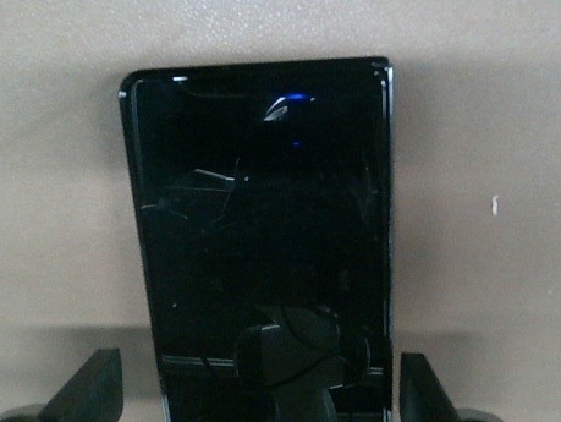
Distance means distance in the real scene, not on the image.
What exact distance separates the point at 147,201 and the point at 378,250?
0.063 meters

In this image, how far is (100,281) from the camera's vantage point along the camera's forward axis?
0.492 ft

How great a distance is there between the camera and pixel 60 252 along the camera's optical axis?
147 mm

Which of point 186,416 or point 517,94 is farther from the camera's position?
point 186,416

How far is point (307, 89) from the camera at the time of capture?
116 mm

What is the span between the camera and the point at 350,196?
0.124 metres

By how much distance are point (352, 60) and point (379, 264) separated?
0.178ft

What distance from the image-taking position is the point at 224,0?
123mm

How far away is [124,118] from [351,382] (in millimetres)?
97

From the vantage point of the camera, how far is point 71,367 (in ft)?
0.525

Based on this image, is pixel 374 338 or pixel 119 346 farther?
pixel 119 346

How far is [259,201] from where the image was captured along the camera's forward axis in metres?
0.125

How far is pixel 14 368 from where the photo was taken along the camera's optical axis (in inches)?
6.35

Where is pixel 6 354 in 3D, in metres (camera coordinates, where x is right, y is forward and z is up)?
(-0.090, 0.160, -0.047)

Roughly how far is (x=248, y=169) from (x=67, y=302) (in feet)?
0.253

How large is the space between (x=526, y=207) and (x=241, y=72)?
9.1 cm

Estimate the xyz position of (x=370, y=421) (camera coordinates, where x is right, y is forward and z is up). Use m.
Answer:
(0.027, 0.143, -0.063)

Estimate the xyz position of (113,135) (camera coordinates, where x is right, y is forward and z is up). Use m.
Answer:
(-0.048, 0.135, 0.022)

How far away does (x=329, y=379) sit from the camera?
5.49 inches

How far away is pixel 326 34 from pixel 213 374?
0.102 metres
